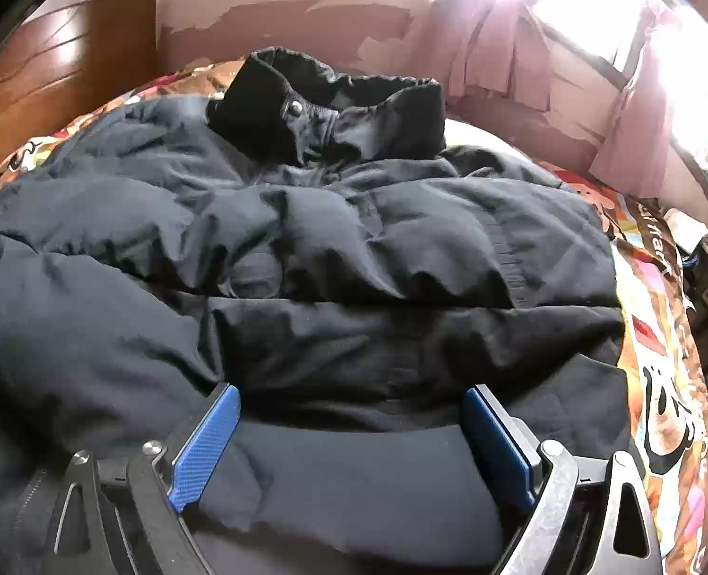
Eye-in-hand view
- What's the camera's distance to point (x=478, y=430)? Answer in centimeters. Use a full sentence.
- Point (x=478, y=430) has a depth from the camera of 8.8 cm.
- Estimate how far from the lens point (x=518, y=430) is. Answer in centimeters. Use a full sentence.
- The camera sees point (x=518, y=430) at a depth of 7.2 cm.
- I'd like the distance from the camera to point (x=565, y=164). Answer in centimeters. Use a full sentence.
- In this image, the depth of point (x=565, y=164) is roughly 74.1 cm.
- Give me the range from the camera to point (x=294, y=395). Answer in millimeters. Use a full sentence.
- Seen from the camera, point (x=294, y=395) lies at a depth of 107 mm.
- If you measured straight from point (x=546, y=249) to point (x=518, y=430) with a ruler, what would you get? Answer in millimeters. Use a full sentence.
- distance from point (x=546, y=249) to point (x=518, y=430) is roughly 101 mm
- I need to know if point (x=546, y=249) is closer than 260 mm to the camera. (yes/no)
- yes
